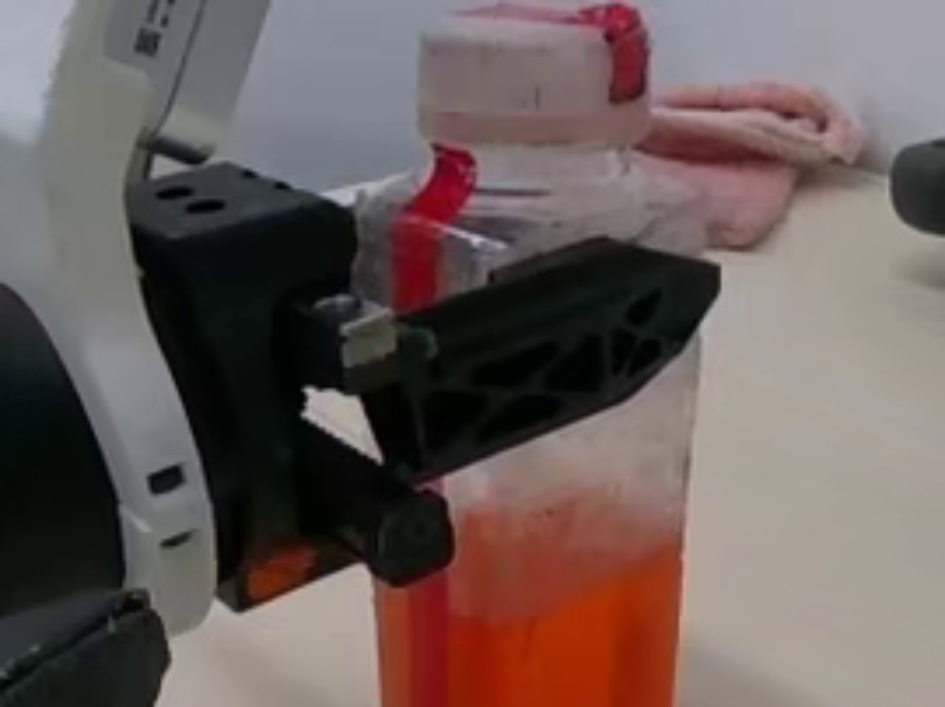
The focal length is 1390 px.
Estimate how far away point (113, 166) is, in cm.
16.3
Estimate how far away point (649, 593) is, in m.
0.266
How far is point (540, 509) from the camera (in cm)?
23.9
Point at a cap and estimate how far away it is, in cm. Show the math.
Location: (509, 68)
Endpoints: (421, 75), (645, 75)
Apparent size = 645 - 421 = 224 px
Real size ≈ 3.6 cm
Depth = focal length · real size / apparent size = 1390 · 3.6 / 224 = 22.3 cm
